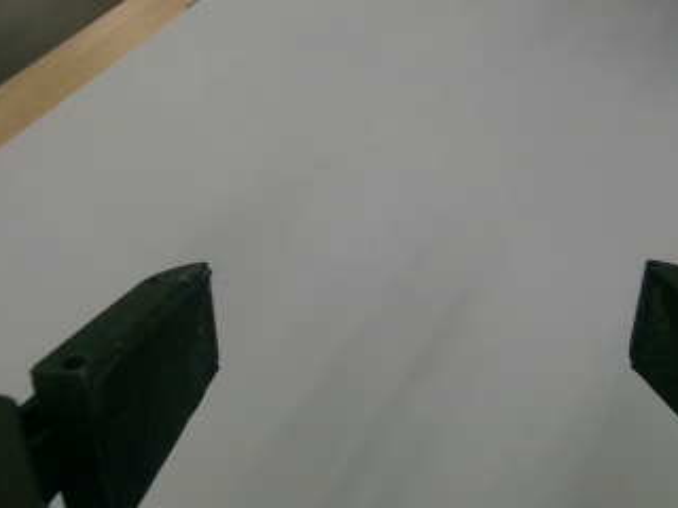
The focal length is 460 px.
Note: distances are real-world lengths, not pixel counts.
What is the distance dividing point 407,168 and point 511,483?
15.8cm

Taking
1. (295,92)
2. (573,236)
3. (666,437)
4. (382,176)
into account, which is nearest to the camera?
(666,437)

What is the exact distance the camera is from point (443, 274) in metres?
0.21

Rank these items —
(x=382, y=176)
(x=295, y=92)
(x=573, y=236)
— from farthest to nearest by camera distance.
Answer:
(x=295, y=92) → (x=382, y=176) → (x=573, y=236)

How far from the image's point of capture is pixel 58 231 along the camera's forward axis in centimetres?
26.7

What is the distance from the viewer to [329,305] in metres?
0.22

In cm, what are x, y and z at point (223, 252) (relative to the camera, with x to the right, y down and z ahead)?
(-5.9, -0.1, 24.1)

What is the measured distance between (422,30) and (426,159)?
0.369ft

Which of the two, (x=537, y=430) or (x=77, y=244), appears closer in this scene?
(x=537, y=430)

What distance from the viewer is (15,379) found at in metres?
0.23

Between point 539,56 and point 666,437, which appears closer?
point 666,437

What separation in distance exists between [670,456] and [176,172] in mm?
274

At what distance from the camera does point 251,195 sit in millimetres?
257

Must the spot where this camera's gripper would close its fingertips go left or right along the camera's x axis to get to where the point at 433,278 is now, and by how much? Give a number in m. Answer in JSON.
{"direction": "right", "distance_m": 0.027}

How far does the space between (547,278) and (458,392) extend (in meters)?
0.07

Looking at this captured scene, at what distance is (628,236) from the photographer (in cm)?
20.8

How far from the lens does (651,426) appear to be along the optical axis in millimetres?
168

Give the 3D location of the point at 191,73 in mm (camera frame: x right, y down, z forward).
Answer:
(-99, -123, 318)

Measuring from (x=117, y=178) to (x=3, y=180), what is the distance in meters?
0.08

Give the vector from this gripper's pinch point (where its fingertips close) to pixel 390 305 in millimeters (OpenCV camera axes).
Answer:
(6, 16, 99)

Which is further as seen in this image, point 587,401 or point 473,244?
point 473,244

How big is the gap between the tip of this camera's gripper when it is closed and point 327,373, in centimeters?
10.1

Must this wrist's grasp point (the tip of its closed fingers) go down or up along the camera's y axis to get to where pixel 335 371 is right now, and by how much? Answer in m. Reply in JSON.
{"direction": "down", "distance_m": 0.044}

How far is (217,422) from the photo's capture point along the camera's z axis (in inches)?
7.83

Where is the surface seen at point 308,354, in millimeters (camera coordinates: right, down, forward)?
(-13, 45, 206)

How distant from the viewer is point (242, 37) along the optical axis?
329 mm

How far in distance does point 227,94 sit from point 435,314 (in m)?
0.20
